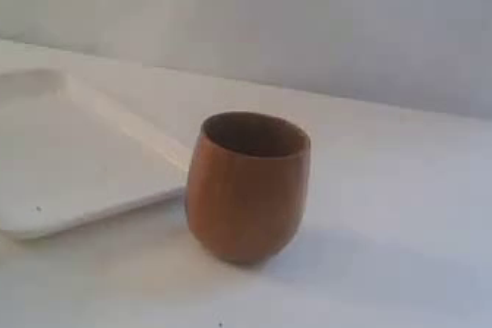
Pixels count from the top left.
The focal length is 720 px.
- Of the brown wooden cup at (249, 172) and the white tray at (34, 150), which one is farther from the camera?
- the white tray
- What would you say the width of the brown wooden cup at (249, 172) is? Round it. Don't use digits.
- seven centimetres
